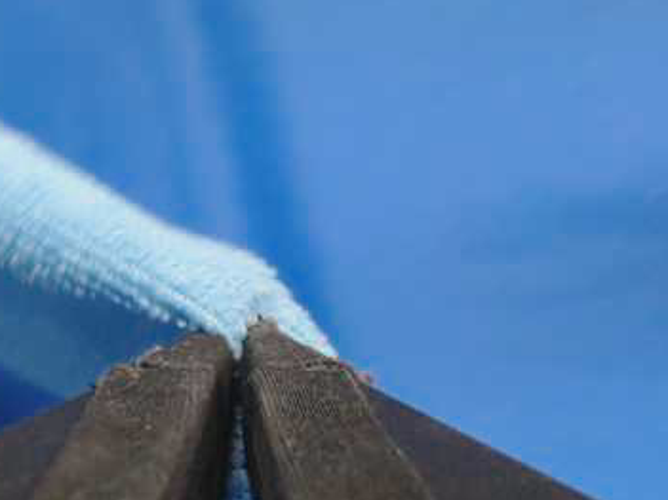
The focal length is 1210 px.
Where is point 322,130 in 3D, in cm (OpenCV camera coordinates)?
(-0.3, -3.4, 34.3)

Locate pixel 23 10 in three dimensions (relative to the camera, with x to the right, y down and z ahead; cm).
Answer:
(-9.3, -7.2, 36.1)

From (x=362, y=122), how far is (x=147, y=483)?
0.860 ft

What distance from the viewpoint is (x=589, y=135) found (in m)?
0.342

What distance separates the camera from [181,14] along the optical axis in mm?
359

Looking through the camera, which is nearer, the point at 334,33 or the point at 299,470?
the point at 299,470

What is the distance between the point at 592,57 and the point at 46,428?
27.7cm

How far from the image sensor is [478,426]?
30.8 cm

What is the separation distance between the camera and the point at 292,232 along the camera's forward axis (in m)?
0.330

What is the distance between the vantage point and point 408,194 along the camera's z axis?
1.101 feet

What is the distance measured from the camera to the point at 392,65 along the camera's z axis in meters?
0.352

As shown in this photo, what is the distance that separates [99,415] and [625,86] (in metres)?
0.269

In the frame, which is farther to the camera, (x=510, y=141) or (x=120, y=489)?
(x=510, y=141)

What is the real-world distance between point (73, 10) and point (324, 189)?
0.096 metres

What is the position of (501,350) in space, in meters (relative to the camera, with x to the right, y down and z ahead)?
(0.043, 0.026, 0.317)

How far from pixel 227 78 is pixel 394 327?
0.293 feet

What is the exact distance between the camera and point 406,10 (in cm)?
35.8

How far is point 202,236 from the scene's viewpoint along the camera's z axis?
1.084ft

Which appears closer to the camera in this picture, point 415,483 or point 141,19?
point 415,483

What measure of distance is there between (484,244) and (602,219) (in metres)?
0.032

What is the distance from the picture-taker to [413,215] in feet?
1.091
